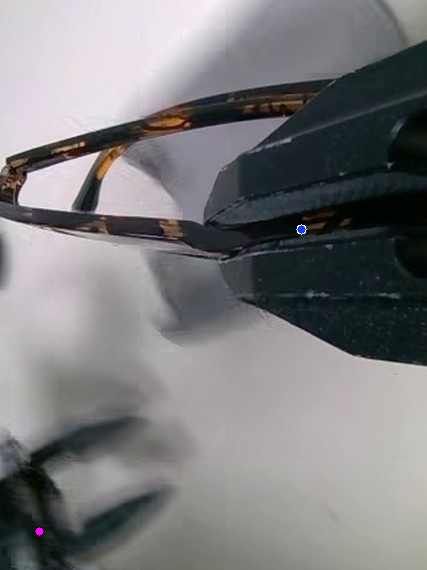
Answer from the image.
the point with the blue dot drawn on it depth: 76 millimetres.
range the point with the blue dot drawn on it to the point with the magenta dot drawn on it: 258 millimetres.
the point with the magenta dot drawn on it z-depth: 269 millimetres.
